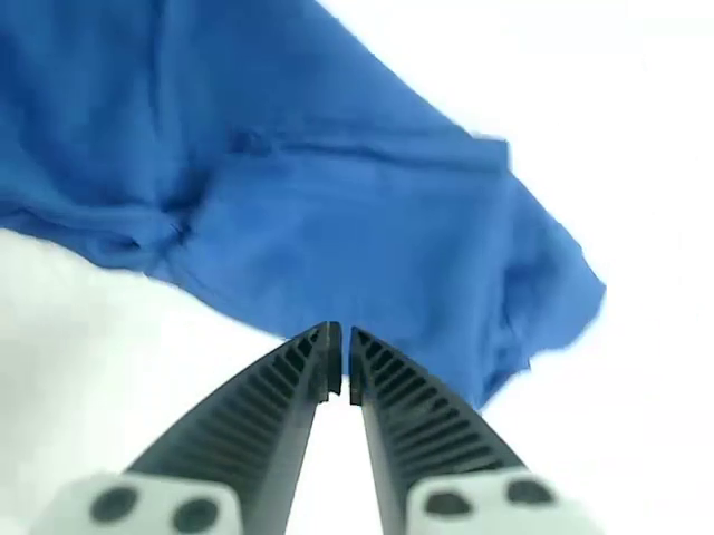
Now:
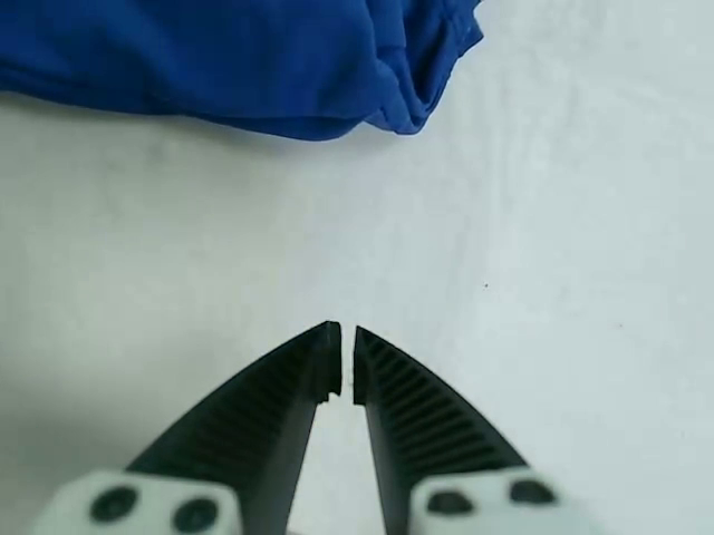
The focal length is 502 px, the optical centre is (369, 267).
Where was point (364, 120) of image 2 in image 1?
hidden
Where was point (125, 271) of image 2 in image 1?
hidden
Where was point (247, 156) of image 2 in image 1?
hidden
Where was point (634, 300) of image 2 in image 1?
out of view
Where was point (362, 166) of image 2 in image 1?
hidden
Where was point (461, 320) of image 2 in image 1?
out of view
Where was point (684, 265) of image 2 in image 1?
out of view
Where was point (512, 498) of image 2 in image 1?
on the gripper
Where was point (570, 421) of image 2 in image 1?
out of view
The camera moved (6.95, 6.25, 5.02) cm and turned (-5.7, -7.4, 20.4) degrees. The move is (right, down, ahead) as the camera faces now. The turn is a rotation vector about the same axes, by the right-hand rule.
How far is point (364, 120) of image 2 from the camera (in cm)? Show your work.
Match in image 1: hidden, so can't triangulate
Depth by eye ≈ 16.6 cm
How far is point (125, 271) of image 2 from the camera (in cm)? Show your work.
Match in image 1: hidden, so can't triangulate
Depth by eye ≈ 17.9 cm
